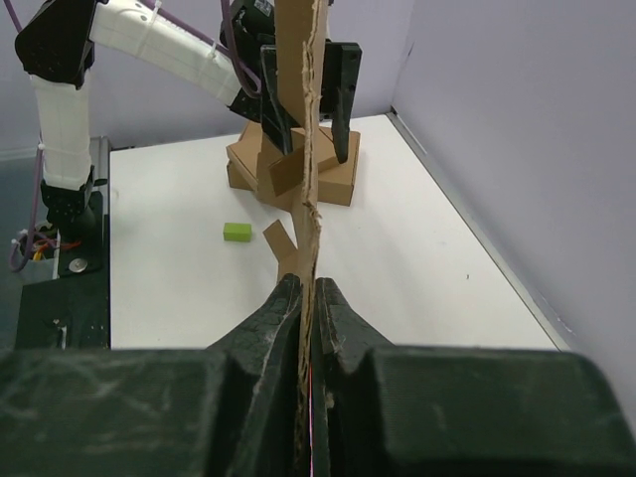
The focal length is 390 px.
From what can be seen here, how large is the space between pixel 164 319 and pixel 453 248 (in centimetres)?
55.2

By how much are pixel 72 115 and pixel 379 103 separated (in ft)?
2.536

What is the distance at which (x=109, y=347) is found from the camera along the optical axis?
1.967 ft

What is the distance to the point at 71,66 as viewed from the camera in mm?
474

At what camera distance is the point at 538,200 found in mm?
686

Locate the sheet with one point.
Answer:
(308,179)

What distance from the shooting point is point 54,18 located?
431mm

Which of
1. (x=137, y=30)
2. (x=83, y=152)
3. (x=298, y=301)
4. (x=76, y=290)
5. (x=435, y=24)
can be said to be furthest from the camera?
(x=435, y=24)

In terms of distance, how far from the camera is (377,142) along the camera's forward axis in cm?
97.8

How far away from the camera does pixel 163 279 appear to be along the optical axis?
2.234ft

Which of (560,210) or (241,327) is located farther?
(560,210)

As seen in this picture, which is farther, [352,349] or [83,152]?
[83,152]

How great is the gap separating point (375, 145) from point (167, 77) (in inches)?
19.74

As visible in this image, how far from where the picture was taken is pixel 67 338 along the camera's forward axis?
1.969 feet

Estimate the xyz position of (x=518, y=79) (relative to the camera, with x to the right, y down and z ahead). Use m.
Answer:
(0.350, -0.270, 0.667)

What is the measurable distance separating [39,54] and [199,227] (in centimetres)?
37.6

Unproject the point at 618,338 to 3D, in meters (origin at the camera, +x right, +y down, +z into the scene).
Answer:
(0.468, 0.159, 0.596)

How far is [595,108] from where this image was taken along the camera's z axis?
55.2cm
